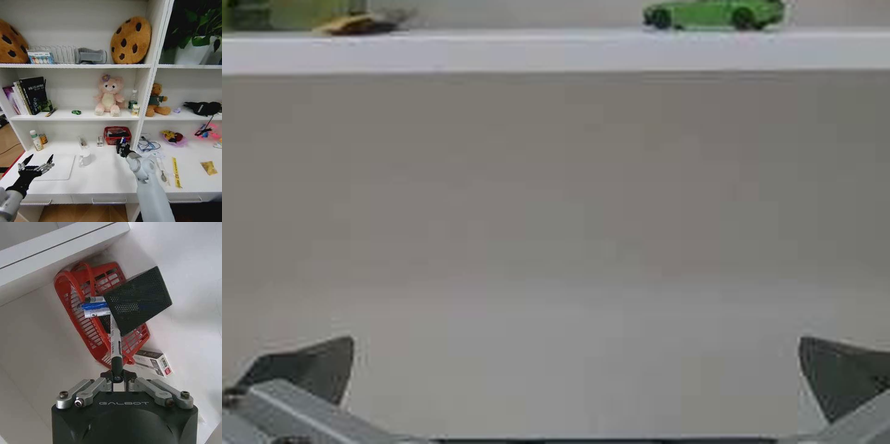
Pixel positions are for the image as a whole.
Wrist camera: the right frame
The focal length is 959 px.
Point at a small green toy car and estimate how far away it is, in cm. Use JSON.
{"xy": [714, 10], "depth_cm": 54.5}
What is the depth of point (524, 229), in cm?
74.1
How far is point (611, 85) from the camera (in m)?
0.72
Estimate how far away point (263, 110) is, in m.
0.73
